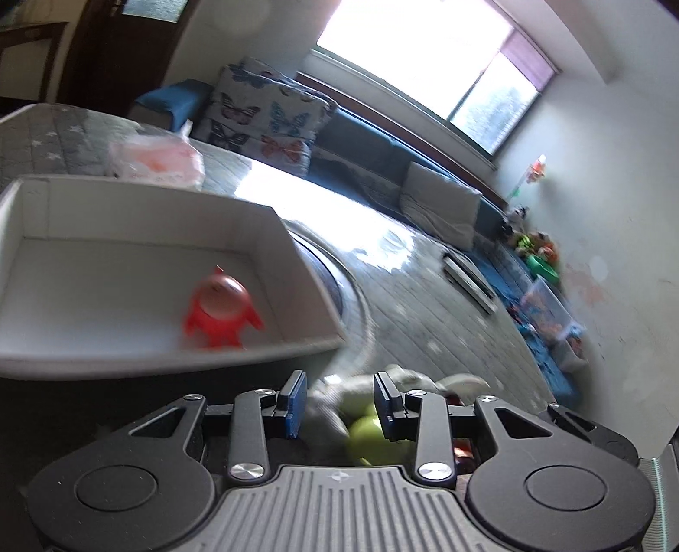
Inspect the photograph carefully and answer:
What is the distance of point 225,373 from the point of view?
181 millimetres

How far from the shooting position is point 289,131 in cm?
153.4

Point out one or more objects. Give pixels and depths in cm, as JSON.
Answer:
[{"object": "quilted table", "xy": [426, 308], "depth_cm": 50.8}, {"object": "butterfly cushion", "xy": [270, 113], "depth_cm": 147.2}, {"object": "white box", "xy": [296, 273], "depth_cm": 28.6}, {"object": "pink tissue pack", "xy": [160, 163], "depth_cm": 34.0}]

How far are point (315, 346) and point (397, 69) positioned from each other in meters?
2.829

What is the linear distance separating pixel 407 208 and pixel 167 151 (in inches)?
71.62

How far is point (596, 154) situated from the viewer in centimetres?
181.7

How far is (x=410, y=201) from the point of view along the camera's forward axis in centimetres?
203.7

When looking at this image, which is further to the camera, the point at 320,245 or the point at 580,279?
the point at 580,279

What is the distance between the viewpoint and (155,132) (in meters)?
0.513

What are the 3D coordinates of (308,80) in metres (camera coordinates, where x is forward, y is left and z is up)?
(2.007, 0.222, 1.393)

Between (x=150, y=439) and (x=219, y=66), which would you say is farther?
(x=219, y=66)

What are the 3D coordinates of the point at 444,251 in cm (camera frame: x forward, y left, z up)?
(74.8, -25.0, 6.0)

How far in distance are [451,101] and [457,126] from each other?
26.0 cm

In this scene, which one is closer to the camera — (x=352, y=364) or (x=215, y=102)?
(x=352, y=364)

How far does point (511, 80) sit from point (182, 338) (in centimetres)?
335.6

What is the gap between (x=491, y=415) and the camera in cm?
7.7

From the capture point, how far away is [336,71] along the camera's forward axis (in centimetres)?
219.1

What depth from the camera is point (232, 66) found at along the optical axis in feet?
4.625
